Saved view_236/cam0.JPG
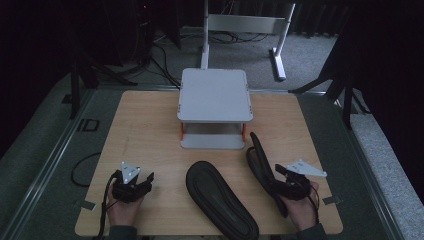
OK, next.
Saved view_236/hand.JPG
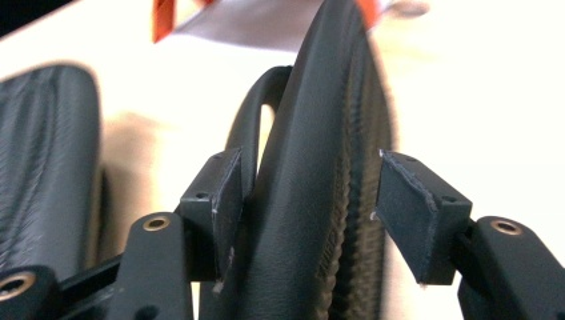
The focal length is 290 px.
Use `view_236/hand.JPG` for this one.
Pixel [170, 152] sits 248 mm from the camera.
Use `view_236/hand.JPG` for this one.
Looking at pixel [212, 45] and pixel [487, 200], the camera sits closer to pixel [487, 200].
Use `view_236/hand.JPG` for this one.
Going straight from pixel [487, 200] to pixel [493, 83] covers 136 mm.
